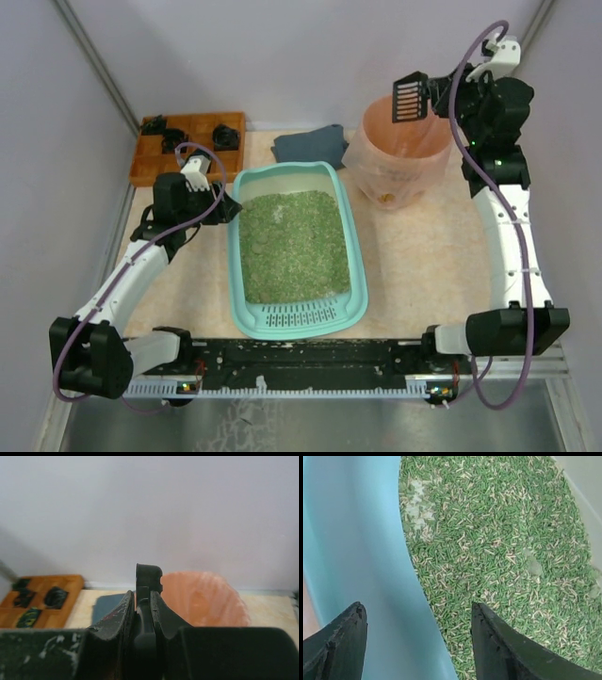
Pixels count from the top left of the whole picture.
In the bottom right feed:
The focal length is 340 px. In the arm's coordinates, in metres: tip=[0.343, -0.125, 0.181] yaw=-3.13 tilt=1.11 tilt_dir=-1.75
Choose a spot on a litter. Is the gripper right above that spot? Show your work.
Litter: at (501, 532)
Going straight down, the gripper lands at: (417, 612)
Gap right in the image ≈ 0.142 m
Gap up in the image ≈ 0.093 m
Image right, in the arm's axes = (cos(yaw), sin(yaw)) = (cos(-3.13), sin(-3.13)) = (-1.000, -0.012)
Image up, in the arm's axes = (-sin(yaw), cos(yaw)) = (0.012, -1.000)
Move = gap right × image right + gap up × image up = 0.142 × (-1.000, -0.012) + 0.093 × (0.012, -1.000) = (-0.141, -0.095) m
Target = tip + move = (0.343, -0.125) + (-0.141, -0.095) = (0.202, -0.220) m
Distance to move = √((-0.141)² + (-0.095)²) = 0.170 m
Lined up (within 0.02 m)? 0.170 ≥ 0.02, so no
